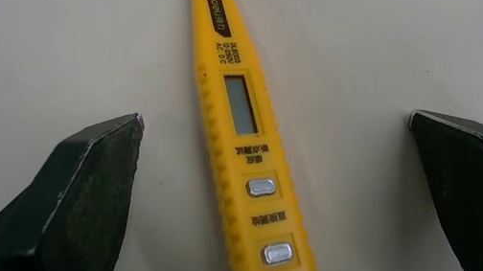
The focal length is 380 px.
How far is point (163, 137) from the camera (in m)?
0.102
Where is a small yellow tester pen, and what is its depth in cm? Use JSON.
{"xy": [241, 127], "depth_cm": 8.8}
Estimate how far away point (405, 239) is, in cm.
9.2
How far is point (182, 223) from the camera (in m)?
0.092
